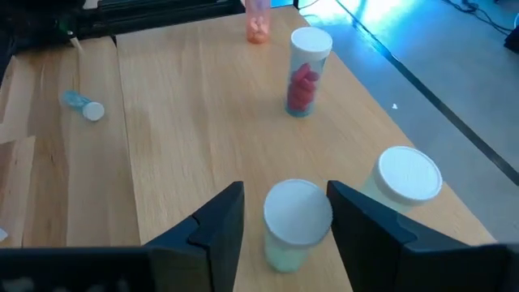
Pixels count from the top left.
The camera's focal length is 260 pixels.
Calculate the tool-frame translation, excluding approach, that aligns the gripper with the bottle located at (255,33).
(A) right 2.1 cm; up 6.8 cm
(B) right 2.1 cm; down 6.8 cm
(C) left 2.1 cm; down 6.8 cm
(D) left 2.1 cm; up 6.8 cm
D
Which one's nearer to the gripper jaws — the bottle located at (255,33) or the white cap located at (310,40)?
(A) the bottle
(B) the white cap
B
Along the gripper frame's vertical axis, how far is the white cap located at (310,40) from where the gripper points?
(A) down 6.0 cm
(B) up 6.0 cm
B
